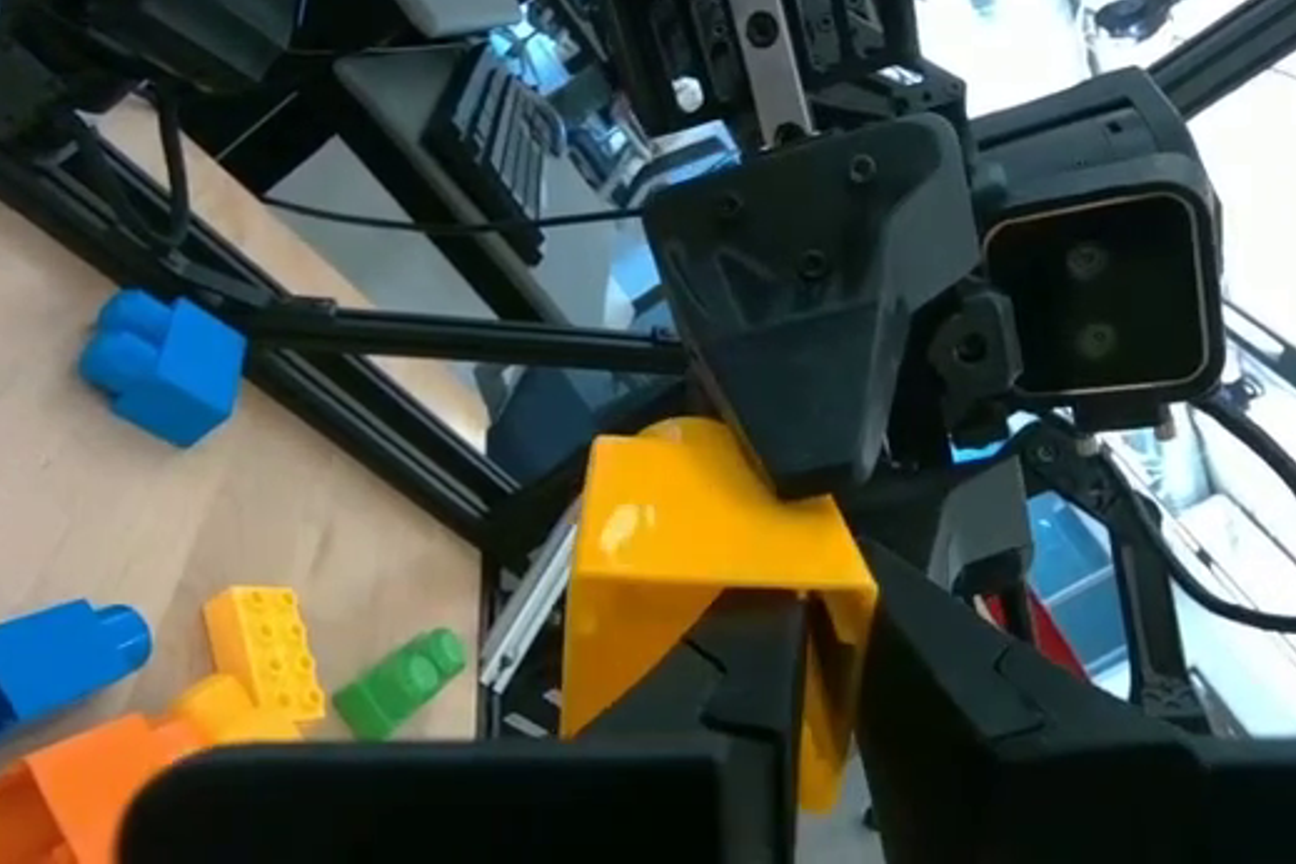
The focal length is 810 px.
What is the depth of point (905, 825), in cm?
7.7
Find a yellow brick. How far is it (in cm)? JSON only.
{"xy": [250, 615], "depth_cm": 35.0}
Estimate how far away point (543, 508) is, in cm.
56.9
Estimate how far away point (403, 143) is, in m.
0.71
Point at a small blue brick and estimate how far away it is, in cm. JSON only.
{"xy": [36, 662], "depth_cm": 25.3}
